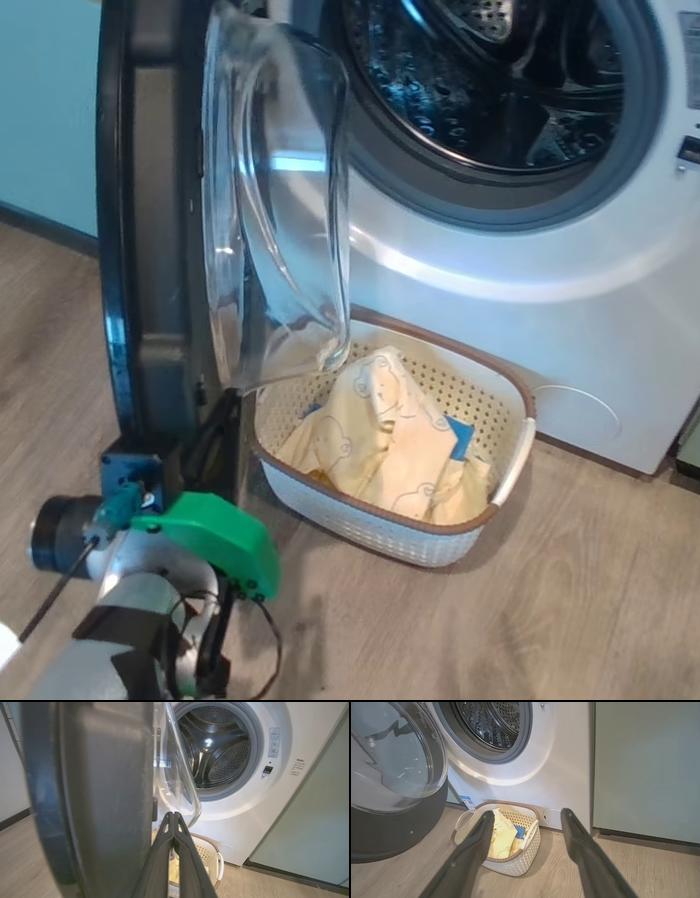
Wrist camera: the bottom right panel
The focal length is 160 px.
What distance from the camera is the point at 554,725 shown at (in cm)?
36.0

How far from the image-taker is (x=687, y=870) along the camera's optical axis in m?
0.445

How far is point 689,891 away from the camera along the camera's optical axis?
0.406 metres

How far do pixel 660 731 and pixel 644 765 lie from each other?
7.6cm

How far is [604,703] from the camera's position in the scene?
285 millimetres

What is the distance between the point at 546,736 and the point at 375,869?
102.7 centimetres

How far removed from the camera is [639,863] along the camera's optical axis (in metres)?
0.494

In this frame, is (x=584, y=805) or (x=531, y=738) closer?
(x=531, y=738)

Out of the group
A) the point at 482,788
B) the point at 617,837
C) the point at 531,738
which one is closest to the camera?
the point at 531,738

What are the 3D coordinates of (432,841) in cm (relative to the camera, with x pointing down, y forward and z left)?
(21.3, 82.8, 47.7)

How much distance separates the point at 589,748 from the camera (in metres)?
0.356

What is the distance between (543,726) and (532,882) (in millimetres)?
471

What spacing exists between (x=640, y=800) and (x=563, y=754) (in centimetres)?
22.5

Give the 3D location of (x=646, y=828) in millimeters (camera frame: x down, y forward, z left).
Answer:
(80, 444, -343)

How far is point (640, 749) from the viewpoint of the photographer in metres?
0.312

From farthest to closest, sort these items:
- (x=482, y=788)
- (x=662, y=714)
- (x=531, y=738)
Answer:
(x=482, y=788)
(x=531, y=738)
(x=662, y=714)

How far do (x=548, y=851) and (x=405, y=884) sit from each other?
61.3cm

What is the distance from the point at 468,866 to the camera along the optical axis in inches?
2.80

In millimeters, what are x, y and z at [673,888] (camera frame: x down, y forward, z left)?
(246, 421, -407)

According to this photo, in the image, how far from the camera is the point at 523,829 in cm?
57.7

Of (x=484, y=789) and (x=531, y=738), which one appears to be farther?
(x=484, y=789)

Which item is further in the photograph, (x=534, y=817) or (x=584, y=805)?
(x=534, y=817)

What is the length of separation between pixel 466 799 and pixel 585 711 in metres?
0.647
